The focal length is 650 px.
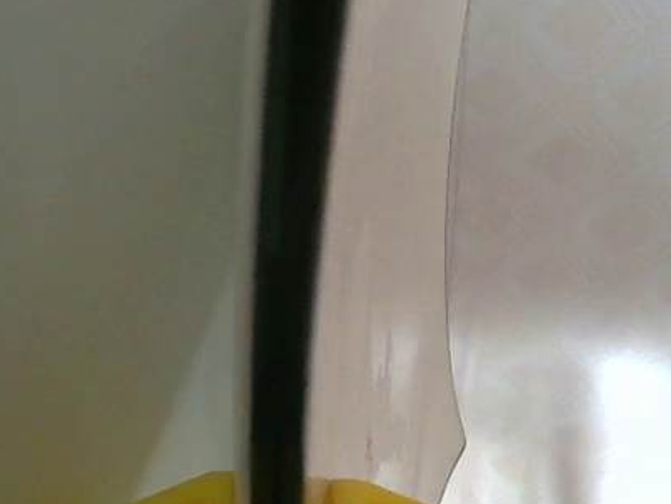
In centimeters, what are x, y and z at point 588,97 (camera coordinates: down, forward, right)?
(-7.4, 33.0, 12.1)

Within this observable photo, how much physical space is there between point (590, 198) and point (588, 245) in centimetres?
2.5

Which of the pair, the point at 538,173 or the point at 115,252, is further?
the point at 538,173

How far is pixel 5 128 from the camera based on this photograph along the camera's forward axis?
0.202ft

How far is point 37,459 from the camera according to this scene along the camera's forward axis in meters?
0.069

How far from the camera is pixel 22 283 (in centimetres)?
6.5

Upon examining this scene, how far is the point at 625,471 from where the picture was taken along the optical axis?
38.3cm

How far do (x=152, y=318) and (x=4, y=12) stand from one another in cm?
4.3

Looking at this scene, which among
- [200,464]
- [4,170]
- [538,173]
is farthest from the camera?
[538,173]

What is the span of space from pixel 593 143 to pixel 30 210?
0.316 meters

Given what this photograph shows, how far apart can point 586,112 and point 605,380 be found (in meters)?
0.147

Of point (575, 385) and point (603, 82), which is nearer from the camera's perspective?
point (603, 82)

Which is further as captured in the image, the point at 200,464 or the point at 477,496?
the point at 477,496

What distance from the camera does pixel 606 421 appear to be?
1.236 ft

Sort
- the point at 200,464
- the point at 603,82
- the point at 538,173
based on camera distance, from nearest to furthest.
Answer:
1. the point at 200,464
2. the point at 603,82
3. the point at 538,173

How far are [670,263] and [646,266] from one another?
10 millimetres

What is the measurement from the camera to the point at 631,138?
329 millimetres

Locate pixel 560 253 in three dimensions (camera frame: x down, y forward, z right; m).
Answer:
(0.002, 0.357, 0.119)

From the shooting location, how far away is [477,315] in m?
0.383

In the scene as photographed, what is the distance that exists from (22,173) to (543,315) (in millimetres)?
342

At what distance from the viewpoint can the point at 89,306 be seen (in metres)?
0.076

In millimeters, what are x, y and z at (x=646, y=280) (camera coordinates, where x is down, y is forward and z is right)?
(15, 346, 159)

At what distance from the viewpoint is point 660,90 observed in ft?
1.049
